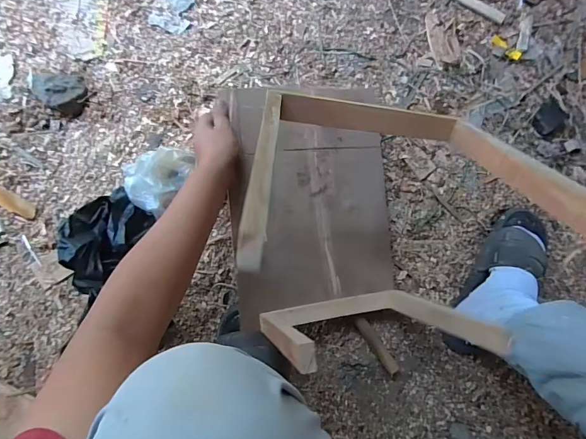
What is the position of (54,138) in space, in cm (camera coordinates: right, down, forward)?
(-47.0, -15.8, 72.0)

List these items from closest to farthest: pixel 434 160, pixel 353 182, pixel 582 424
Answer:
1. pixel 582 424
2. pixel 353 182
3. pixel 434 160

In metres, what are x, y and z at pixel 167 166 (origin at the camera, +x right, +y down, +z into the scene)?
(-0.216, -0.091, 0.632)

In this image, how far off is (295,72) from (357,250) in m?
0.376

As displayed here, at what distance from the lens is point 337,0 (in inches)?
30.44

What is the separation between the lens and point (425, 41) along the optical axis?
76.5 centimetres

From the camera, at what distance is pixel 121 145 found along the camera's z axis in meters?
0.724

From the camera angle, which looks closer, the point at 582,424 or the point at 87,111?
the point at 582,424

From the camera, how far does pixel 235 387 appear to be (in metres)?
0.193

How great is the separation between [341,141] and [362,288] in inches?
10.46

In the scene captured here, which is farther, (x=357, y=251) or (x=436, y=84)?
(x=436, y=84)

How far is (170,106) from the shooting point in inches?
27.76

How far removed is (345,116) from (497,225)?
1.395 feet

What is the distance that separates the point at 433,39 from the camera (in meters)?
0.766

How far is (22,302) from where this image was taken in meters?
0.678

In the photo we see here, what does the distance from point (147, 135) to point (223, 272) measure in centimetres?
30.7

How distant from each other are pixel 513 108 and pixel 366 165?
13.91 inches

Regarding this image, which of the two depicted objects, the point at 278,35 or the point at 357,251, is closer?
the point at 357,251

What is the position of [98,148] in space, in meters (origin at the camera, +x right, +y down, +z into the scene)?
(-0.385, -0.141, 0.724)

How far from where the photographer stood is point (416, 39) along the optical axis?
76.3cm

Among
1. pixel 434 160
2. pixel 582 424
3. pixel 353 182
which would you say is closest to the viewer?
pixel 582 424

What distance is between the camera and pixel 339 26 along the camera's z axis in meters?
0.761

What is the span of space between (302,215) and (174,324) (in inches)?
12.19
